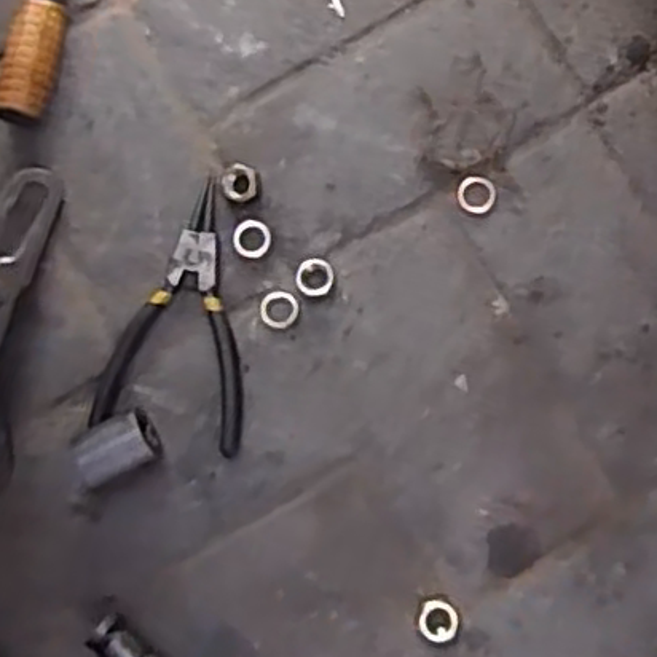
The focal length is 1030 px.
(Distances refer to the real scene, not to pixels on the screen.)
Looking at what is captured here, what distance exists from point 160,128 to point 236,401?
16.0 cm

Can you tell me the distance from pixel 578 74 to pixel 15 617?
0.425m

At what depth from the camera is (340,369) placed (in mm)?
577

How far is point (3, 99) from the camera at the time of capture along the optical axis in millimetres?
565

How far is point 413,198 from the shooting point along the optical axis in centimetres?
57.8

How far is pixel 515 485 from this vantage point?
57.0cm

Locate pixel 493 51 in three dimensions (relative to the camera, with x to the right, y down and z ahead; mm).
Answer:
(96, -160, 580)

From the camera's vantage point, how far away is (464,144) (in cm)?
57.4

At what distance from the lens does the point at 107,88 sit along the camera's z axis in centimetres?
58.9

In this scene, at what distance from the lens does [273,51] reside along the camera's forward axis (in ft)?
1.925

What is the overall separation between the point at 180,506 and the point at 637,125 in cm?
33.0

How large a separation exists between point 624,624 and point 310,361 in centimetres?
21.5

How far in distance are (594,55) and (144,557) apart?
0.374 m

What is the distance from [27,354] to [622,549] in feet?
1.114

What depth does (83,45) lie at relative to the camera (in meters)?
0.591

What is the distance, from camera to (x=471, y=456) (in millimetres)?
572

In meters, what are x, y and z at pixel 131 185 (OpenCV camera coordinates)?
(-0.111, -0.081, 0.585)

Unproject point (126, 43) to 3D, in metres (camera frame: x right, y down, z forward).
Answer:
(-0.117, -0.165, 0.590)
